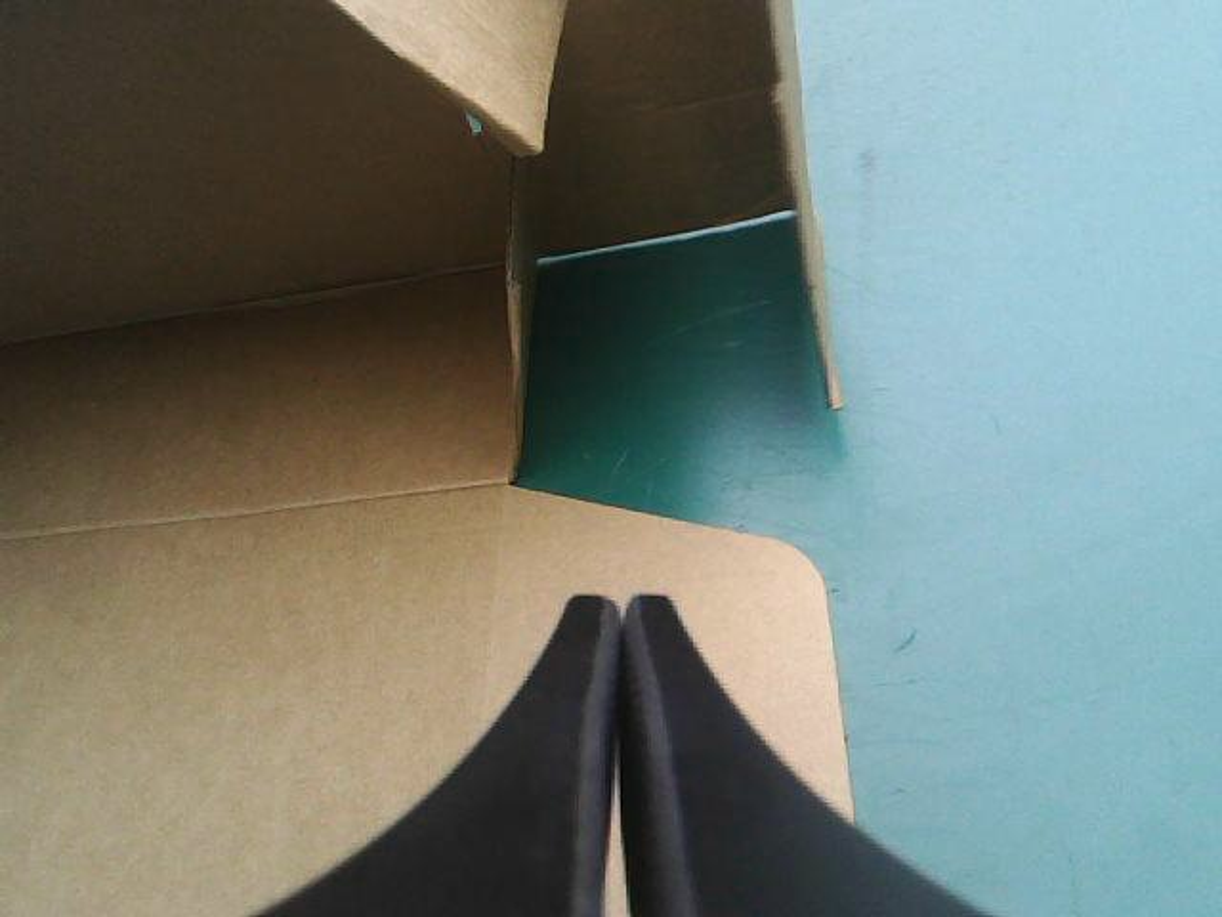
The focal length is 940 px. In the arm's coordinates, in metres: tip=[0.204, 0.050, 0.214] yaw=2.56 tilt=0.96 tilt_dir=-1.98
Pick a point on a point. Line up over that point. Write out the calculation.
Point: at (623, 623)
Going straight down, the gripper lands at: (744, 846)
Error right in the picture ≈ 0.004 m
Error up in the picture ≈ -0.001 m
Picture right, in the arm's axes = (cos(yaw), sin(yaw)) = (cos(2.56), sin(2.56)) = (-0.836, 0.549)
Picture up, in the arm's axes = (-sin(yaw), cos(yaw)) = (-0.549, -0.836)
Move = error right × picture right + error up × picture up = 0.004 × (-0.836, 0.549) + (-0.001) × (-0.549, -0.836) = (-0.003, 0.003) m
Goal = tip + move = (0.204, 0.050) + (-0.003, 0.003) = (0.201, 0.053) m
Distance to move = √((-0.003)² + 0.003²) = 0.004 m
Already lined up (within 0.02 m)? 0.004 < 0.02, so yes
